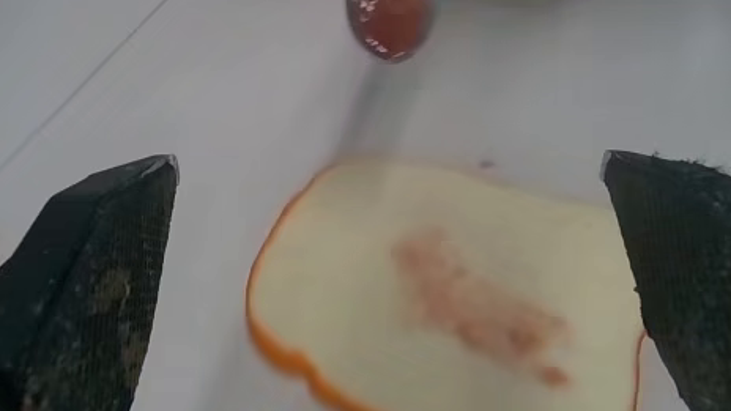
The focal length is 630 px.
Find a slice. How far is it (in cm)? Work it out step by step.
Location: (454, 307)
Edges: (253, 271), (637, 370)
Apparent size = sqrt((637 - 253)^2 + (370 - 271)^2) = 397 px
True size ≈ 13.4 cm
Distance = focal length * true size / apparent size = 630 * 13.4 / 397 = 21.3 cm
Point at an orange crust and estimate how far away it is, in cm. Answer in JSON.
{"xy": [293, 362], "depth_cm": 21.3}
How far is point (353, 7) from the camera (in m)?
0.241
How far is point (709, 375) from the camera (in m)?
0.074
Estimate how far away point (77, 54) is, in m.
0.368
